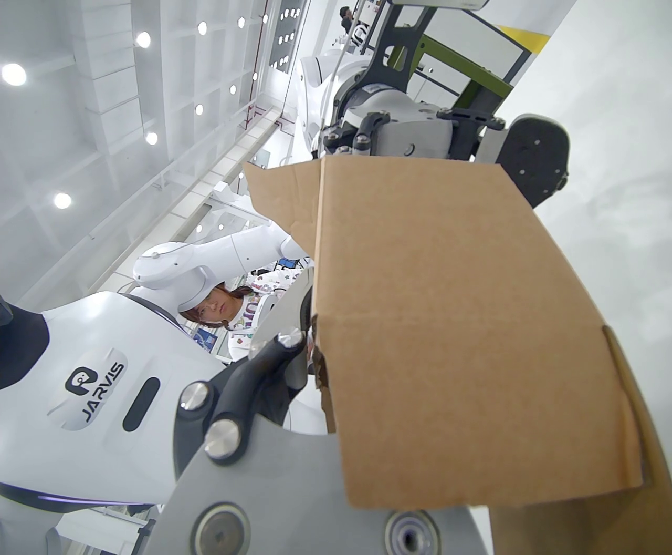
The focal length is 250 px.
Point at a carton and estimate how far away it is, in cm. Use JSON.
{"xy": [472, 376], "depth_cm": 5.4}
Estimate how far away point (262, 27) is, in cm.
575.5
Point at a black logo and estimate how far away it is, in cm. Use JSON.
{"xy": [82, 376], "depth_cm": 28.5}
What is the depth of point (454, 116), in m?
0.159
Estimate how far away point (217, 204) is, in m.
5.729
